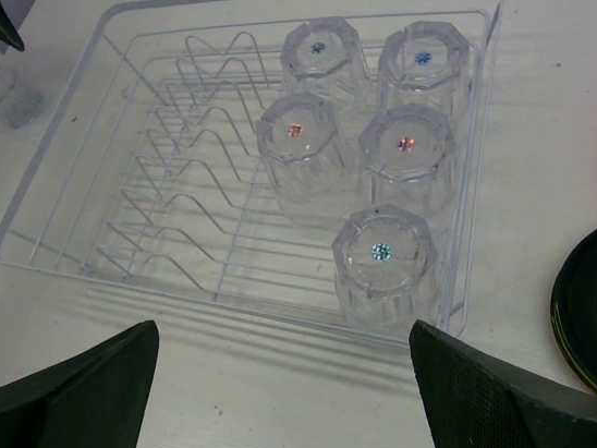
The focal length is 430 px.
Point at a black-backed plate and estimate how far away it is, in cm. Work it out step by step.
Position in the image: (588, 286)
Opposite edges: (587, 237), (587, 384)
Size in the image = 384 − 237 = 147 px
Physical size ≈ 10.7 cm
Depth = focal length × physical size / size in the image = 430 × 10.7 / 147 = 31.3 cm
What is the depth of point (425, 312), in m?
0.32
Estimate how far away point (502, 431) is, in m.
0.08
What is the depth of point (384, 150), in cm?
30.2
